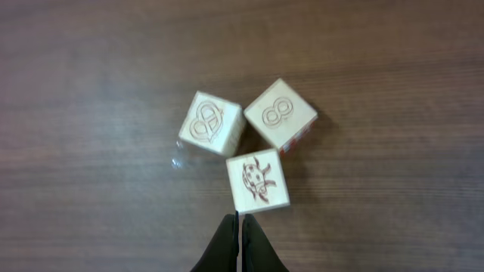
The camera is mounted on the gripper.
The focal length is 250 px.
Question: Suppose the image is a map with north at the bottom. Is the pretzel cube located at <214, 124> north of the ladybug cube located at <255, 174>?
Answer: no

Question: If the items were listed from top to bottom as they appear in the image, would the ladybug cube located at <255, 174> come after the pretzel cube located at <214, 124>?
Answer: yes

